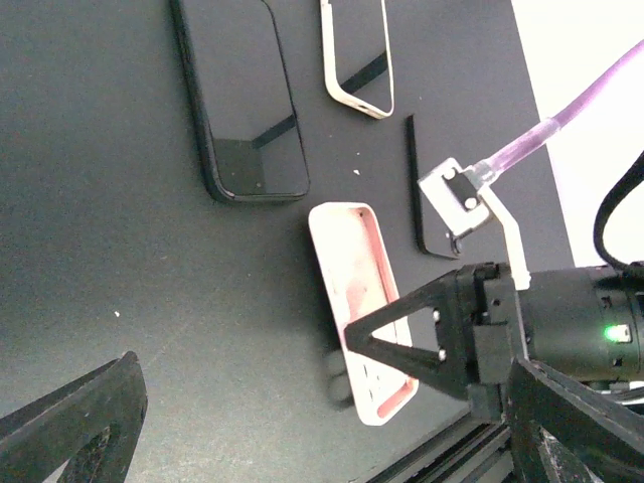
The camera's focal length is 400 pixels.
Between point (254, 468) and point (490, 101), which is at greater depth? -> point (490, 101)
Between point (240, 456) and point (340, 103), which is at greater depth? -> point (340, 103)
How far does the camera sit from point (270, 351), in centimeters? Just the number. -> 24.2
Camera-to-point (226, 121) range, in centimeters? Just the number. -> 23.9
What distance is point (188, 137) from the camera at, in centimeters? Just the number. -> 23.2
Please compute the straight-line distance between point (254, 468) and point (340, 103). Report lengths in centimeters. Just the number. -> 27.2
